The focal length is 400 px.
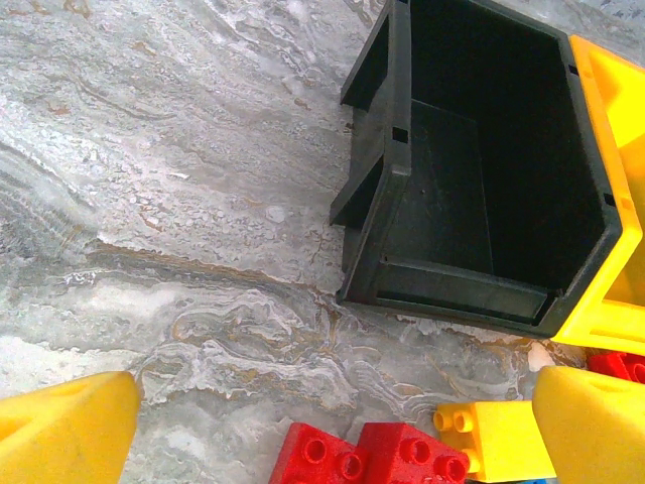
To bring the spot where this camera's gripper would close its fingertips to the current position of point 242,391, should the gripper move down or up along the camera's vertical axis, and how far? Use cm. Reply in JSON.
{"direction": "down", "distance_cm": 3.1}

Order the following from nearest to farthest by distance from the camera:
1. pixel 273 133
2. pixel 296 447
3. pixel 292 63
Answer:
pixel 296 447 → pixel 273 133 → pixel 292 63

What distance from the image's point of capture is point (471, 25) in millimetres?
233

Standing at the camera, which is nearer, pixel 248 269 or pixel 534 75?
pixel 248 269

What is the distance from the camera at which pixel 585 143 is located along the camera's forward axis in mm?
202

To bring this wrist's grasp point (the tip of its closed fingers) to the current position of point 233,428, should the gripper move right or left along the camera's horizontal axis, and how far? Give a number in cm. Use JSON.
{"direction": "left", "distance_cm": 4.2}

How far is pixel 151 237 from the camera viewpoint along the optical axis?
18.9 centimetres

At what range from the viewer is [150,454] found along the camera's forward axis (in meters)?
0.155

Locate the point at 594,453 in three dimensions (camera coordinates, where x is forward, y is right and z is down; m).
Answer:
(0.073, 0.050, 0.039)

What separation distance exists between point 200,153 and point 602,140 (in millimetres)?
214

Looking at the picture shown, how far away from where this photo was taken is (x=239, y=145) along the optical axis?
8.86 inches

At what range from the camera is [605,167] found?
0.197 meters

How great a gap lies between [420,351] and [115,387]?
162 millimetres

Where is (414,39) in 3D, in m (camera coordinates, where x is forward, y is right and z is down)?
(0.245, 0.054, -0.126)

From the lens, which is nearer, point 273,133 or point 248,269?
point 248,269

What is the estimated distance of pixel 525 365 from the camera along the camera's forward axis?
231 mm

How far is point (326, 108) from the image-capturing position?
0.847 feet

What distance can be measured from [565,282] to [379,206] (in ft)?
0.362

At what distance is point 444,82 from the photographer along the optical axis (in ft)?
0.889

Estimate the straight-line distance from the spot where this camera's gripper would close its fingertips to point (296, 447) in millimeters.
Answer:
79

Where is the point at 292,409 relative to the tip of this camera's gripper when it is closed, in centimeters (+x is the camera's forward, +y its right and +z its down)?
(8.7, -1.7, 4.1)

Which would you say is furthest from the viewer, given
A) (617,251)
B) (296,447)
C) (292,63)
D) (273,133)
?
(292,63)

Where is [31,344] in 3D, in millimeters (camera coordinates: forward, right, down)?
(156, -118, 41)

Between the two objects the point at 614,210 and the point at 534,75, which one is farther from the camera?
the point at 534,75

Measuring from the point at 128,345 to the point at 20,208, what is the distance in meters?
0.079

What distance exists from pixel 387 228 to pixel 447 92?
16.6 centimetres

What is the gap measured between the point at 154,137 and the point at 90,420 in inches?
6.60
